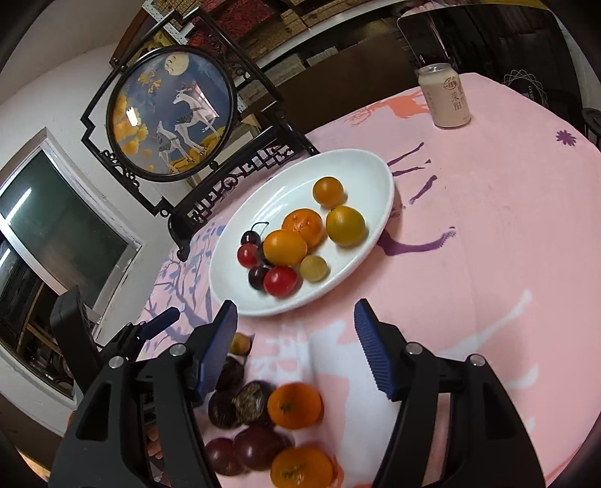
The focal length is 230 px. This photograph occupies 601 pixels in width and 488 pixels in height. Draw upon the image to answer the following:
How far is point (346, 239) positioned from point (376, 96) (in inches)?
39.00

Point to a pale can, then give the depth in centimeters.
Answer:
[444, 95], 21.2 centimeters

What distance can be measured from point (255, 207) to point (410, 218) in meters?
0.245

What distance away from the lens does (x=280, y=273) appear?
21.4 centimetres

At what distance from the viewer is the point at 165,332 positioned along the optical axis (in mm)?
344

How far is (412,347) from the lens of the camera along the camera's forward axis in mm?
75

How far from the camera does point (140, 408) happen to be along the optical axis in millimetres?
55

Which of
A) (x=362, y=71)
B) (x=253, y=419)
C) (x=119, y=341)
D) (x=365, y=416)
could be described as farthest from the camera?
(x=362, y=71)

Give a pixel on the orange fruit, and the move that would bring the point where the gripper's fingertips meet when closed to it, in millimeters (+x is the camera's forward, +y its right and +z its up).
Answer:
(284, 247), offset (78, -13, 34)

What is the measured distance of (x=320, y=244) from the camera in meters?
0.249

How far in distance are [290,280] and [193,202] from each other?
0.398 m

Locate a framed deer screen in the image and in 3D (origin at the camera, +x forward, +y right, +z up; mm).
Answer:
[170, 112], at (368, -263, 275)

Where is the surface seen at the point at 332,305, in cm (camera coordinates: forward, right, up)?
(19.8, 3.1, -5.3)

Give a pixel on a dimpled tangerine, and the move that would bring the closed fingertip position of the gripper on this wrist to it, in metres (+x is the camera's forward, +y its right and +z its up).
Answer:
[305,225], offset (0.104, 0.006, 0.057)

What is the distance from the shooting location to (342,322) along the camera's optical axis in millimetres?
181

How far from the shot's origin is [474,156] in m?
0.192

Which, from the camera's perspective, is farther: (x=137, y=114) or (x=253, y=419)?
(x=137, y=114)

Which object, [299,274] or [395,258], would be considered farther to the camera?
[299,274]

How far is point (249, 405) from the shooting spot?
0.479 feet

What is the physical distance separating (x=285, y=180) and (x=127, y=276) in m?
1.240

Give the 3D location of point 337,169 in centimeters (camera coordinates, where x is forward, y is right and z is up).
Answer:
(31.0, 5.7, 10.6)
